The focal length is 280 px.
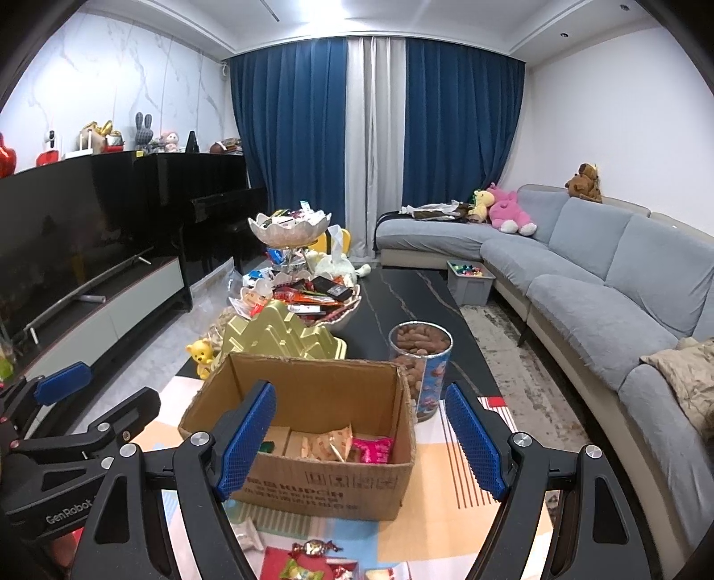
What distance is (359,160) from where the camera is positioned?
2.338 meters

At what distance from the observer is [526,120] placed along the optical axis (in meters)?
2.021

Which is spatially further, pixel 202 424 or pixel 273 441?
pixel 273 441

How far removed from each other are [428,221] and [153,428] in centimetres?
203.6

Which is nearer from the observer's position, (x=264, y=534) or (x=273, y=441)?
(x=264, y=534)

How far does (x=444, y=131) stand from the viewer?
86.73 inches

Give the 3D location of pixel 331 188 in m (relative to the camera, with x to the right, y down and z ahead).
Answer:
(-0.284, -1.138, 2.455)

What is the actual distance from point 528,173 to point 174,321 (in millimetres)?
3462

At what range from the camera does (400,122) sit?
2189 millimetres

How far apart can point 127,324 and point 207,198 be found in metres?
0.948

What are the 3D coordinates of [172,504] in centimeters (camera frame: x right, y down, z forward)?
(-26.8, 28.2, 24.4)

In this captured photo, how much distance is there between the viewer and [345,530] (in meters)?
0.257

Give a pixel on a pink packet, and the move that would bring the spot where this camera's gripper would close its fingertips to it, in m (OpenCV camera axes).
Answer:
(372, 449), offset (0.015, 0.153, 0.203)

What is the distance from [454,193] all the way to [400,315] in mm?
2212

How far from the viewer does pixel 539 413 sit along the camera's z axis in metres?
0.863

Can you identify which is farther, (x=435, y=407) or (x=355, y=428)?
(x=435, y=407)

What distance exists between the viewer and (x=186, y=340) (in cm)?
134.5

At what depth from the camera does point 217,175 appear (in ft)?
6.614
